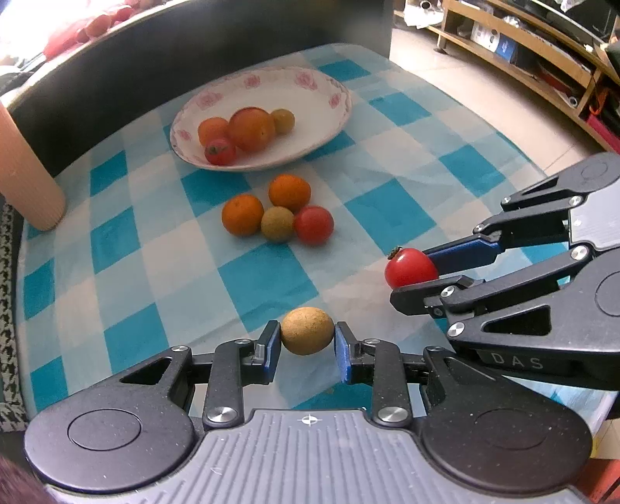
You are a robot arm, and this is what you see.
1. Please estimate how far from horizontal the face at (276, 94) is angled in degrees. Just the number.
13
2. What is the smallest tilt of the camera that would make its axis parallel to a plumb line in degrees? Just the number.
28
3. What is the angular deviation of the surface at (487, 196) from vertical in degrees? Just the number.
90
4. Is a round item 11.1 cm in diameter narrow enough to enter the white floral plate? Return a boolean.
True
